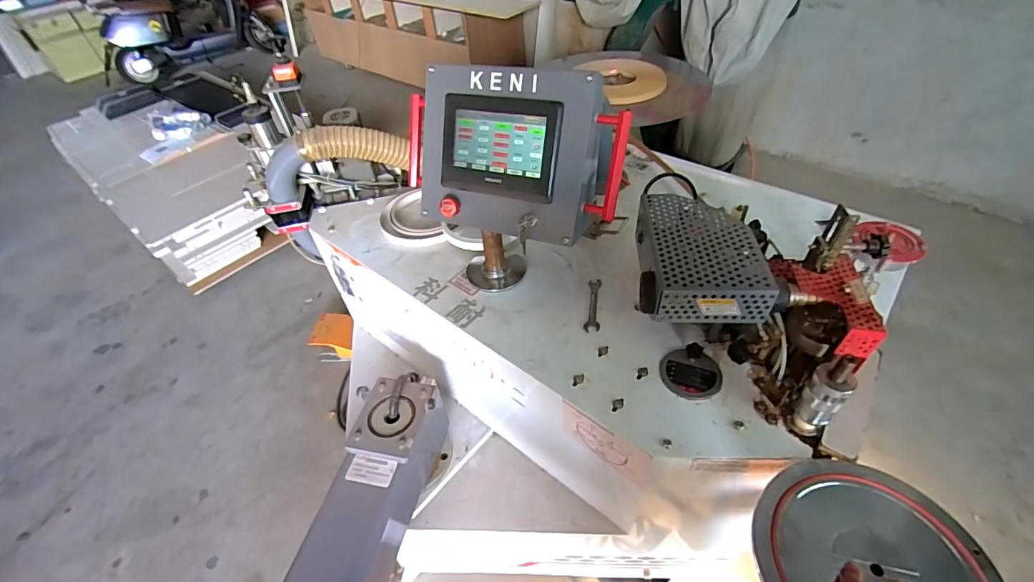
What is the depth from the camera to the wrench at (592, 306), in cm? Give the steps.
Opposite edges: (592, 279), (591, 330)
True size across the line of sight: about 11.1 cm
Size in pixels = sqrt((592 - 591)^2 + (330 - 279)^2) = 51 px
Focal length: about 450 px
Depth = focal length * true size / size in pixels = 450 * 11.1 / 51 = 97.9 cm
